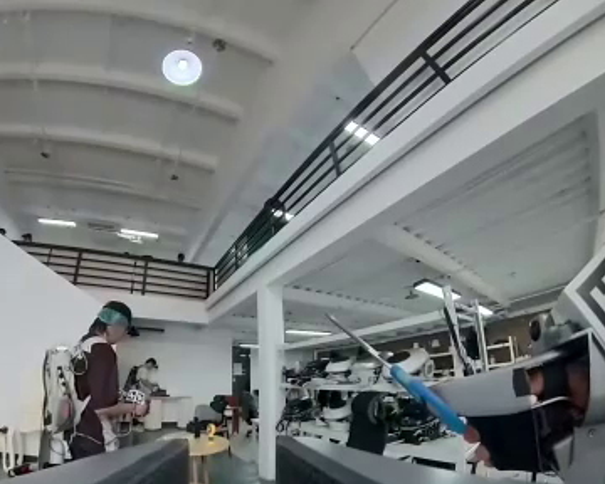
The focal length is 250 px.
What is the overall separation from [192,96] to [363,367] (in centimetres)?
549.2

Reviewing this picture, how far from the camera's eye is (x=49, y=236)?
5659 mm

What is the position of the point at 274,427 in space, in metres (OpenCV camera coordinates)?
(-0.213, 2.006, 2.282)

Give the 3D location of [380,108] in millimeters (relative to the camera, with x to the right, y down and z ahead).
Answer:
(783, -1308, 2526)

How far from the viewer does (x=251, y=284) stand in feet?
11.385

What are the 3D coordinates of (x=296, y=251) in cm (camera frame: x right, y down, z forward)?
(-5.9, 9.5, 274.7)

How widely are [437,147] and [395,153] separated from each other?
0.290 metres

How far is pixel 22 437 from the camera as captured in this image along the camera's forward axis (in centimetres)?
112.5

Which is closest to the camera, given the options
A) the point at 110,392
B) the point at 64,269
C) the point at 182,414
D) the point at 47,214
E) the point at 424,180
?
the point at 110,392

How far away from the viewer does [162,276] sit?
4761 mm

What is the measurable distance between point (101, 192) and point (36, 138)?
7.574ft

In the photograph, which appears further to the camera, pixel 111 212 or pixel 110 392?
pixel 111 212

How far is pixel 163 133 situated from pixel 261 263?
428.0 cm

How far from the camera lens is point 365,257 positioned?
333.0 centimetres

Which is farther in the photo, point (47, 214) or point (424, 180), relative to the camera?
point (47, 214)

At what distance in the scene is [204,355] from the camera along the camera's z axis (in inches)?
208.68

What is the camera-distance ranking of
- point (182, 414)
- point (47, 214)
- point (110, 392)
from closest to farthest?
point (110, 392)
point (182, 414)
point (47, 214)

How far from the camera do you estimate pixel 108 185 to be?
5.599m

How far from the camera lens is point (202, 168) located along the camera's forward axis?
620.6 centimetres

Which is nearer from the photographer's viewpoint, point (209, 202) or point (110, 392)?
point (110, 392)

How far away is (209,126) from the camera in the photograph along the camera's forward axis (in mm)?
5453

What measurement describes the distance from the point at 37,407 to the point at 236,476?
259.7 centimetres

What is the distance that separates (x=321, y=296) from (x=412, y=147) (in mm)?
2942
